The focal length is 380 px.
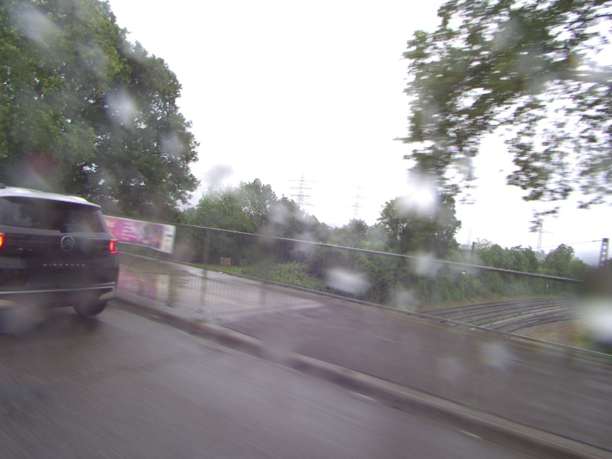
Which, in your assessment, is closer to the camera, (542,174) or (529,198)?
(542,174)

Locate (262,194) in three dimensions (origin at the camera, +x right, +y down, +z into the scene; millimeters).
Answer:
(-7873, -6036, 68044)

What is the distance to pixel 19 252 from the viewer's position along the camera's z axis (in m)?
3.62

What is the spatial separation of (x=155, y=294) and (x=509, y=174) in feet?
38.9

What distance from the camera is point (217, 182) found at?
62.2 m

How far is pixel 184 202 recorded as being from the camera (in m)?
37.4

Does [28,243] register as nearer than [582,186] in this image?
Yes

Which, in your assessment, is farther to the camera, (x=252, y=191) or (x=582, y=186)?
(x=252, y=191)

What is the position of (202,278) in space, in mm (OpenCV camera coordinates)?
(-2616, 1198, 9573)

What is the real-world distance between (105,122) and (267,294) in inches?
1045

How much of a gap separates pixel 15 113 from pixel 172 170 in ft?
47.2

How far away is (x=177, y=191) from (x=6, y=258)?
35.6 meters

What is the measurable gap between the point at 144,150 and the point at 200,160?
5.15 m

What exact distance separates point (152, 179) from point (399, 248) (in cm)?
4122

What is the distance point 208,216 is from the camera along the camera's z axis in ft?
186

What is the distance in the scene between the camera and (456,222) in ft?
224

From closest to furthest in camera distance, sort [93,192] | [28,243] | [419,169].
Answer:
[28,243] < [419,169] < [93,192]

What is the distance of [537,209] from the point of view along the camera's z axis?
12130mm

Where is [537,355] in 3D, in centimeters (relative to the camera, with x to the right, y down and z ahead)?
(1942, 1021, 3120)

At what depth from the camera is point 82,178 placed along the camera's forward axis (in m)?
35.7

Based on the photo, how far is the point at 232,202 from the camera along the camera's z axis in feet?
195

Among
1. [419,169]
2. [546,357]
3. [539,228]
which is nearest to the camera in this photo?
[419,169]

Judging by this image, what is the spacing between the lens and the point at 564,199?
12970mm
